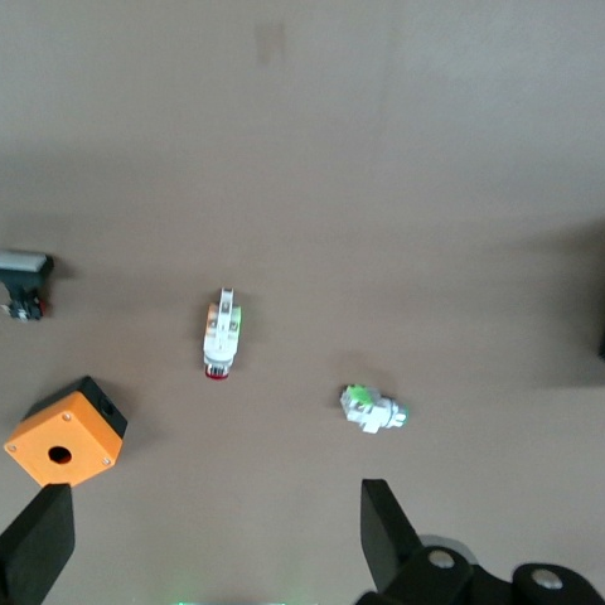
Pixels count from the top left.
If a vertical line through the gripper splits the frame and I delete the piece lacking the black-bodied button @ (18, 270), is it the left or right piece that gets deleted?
right
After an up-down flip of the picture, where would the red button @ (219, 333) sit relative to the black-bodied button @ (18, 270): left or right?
right
